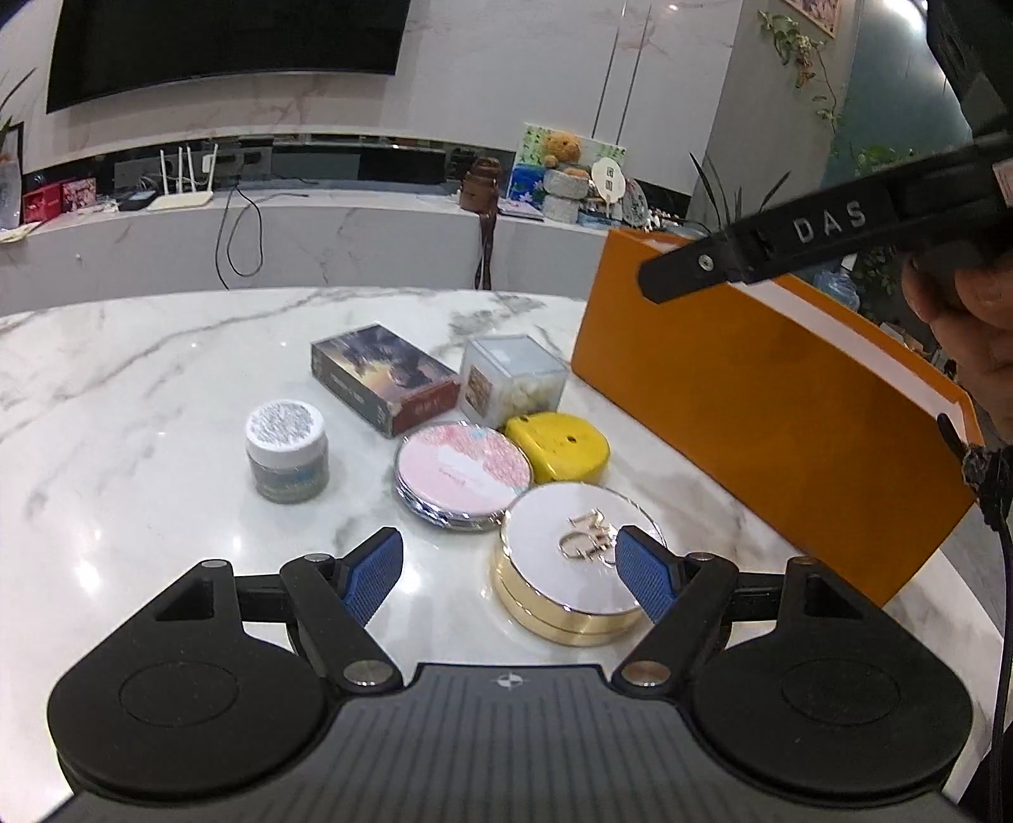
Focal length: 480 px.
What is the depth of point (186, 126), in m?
0.995
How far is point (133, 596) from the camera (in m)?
0.142
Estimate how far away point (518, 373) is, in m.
0.259
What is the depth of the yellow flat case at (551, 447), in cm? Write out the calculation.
Actual size: about 5.0 cm
Opposite edges: (520, 448), (609, 446)
Apparent size = sqrt((609 - 520)^2 + (448 - 446)^2) = 89 px
Distance = focal length * actual size / apparent size = 480 * 5.0 / 89 = 27.0 cm
